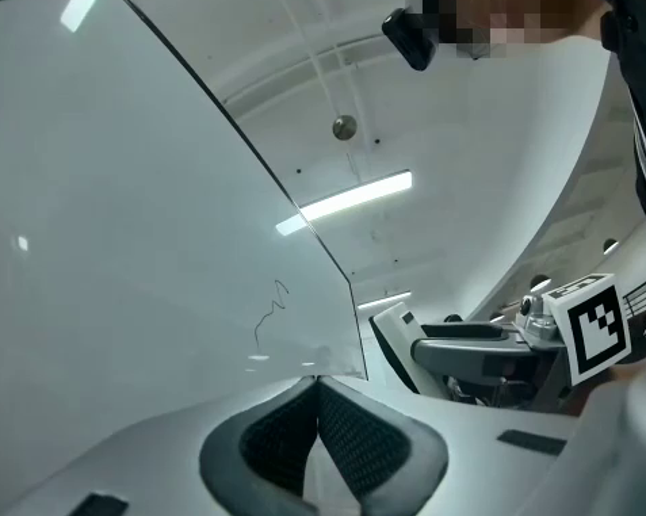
The camera sees the surface at (428, 237) at a depth of 4.04 m.
Looking through the camera, the surface at (289, 206) is about 0.54 m away.
From the viewpoint of this photo, the surface at (356, 217) is 3.43 m away.
